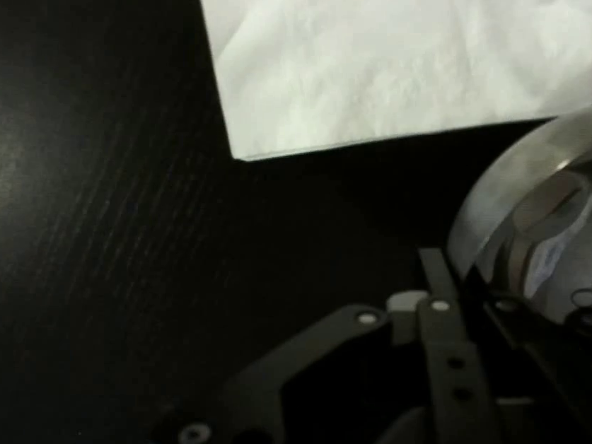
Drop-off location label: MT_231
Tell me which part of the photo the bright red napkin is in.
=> The napkin is white rather than red, and it's at the top of the photo.
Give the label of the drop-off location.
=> The drop-off location label is MT_231.
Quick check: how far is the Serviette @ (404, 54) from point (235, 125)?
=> It's about 3 inches.
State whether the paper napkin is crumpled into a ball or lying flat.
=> Lying flat
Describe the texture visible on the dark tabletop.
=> Fine wood-grain streaks
